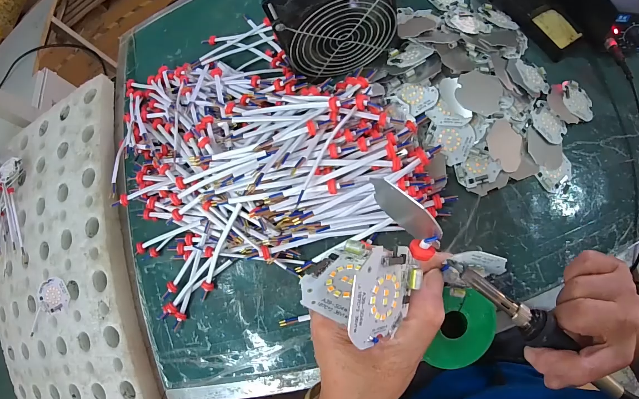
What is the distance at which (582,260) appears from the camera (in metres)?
0.16

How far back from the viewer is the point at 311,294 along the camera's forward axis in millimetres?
168

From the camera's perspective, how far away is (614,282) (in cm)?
14.6

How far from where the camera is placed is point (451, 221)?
315 mm

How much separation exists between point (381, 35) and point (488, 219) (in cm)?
21.7

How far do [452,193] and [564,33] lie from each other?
0.27 metres

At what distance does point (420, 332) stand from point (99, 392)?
1.347 ft

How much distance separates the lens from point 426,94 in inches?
12.57

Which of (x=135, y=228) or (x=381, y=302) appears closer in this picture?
(x=381, y=302)

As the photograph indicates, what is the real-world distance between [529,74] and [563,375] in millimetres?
314

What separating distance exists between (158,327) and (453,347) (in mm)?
321

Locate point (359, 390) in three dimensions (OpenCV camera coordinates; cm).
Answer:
(2.2, 10.6, 16.7)

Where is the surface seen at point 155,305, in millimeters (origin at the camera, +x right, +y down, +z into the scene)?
(-195, 124, 357)

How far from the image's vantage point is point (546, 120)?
0.995 feet

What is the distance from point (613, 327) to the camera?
0.14 m

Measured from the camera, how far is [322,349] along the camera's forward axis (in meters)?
0.18

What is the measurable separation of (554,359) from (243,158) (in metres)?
0.30

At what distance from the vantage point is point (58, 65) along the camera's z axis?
171.0 centimetres

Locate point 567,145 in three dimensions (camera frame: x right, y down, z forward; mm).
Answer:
(273, -62, 301)
